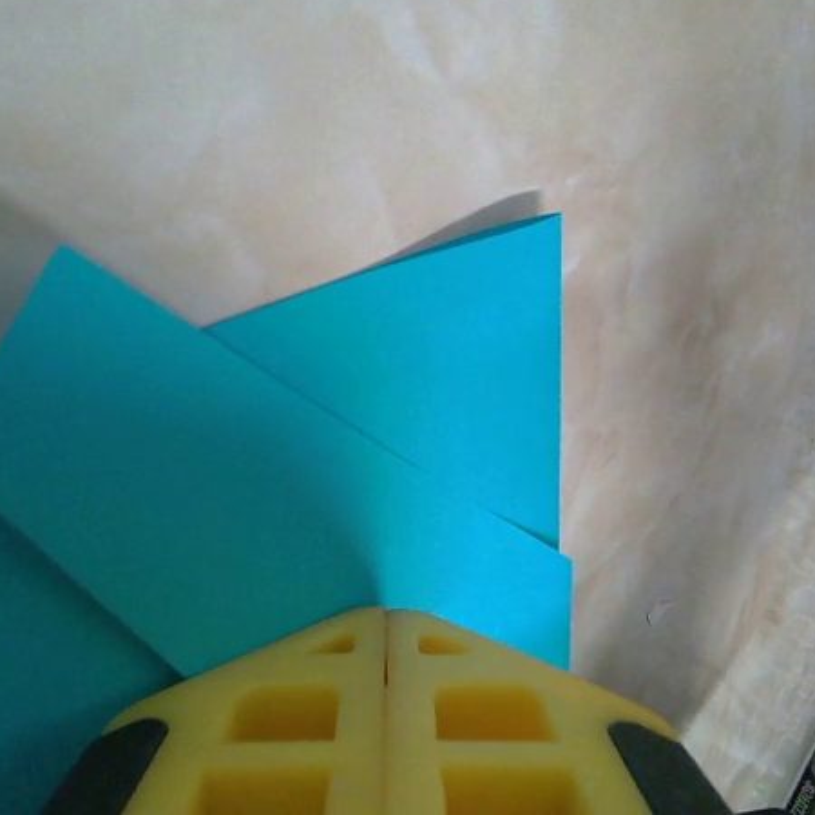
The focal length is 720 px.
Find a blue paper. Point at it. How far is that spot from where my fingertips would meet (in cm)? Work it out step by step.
Where the fingertips would meet: pixel (385, 646), depth ≈ 9.4 cm
Blue paper: pixel (229, 517), depth ≈ 7.3 cm
Forward = object depth - fingertip depth = 7.3 - 9.4 = -2.1 cm
Right of the fingertips ≈ -1.6 cm
Down from the fingertips ≈ -2.1 cm
Distance = √(forward² + right² + down²) = √((-2.1)² + (-1.6)² + (-2.1)²) = 3.4 cm
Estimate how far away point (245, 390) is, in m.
0.071
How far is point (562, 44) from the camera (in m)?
0.097
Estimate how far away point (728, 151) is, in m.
0.144
